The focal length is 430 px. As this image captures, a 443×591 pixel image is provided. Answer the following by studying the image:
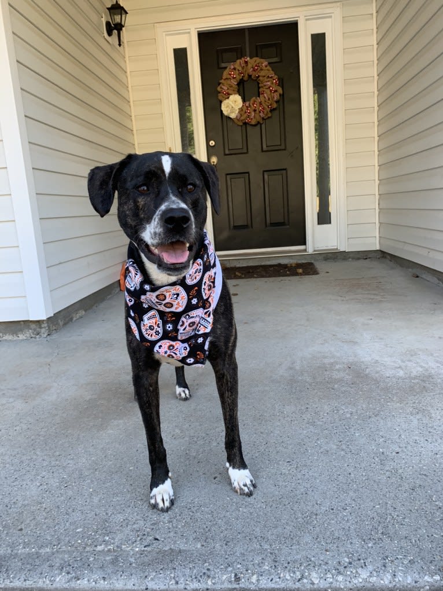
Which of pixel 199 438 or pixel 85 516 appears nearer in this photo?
pixel 85 516

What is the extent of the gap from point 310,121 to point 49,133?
3.11m

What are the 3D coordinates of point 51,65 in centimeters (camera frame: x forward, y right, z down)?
(341, -134, -180)

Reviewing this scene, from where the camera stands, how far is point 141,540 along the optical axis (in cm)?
125

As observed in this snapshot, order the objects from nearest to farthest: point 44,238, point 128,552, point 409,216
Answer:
point 128,552
point 44,238
point 409,216

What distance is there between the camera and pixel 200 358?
1494 mm

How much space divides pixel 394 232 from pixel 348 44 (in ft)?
7.40

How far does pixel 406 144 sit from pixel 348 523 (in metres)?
3.99

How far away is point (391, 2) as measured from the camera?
4.40m

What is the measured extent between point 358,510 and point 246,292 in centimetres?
298

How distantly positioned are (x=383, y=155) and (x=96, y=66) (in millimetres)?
3271

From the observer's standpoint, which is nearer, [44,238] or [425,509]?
[425,509]

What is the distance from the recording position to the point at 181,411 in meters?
2.02

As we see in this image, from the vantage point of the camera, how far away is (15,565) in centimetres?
119

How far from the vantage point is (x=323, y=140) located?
17.2 ft

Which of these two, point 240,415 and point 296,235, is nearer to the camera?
point 240,415

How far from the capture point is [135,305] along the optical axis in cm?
147

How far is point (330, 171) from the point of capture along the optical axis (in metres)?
5.27

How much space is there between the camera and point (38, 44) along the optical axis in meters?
3.21

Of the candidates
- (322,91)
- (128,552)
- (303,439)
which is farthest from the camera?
(322,91)

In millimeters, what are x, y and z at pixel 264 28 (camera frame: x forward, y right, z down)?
(5117, 501, -3152)

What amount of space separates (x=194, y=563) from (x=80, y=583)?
0.97 feet

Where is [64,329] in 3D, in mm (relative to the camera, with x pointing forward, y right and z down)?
(3361, -1217, 260)
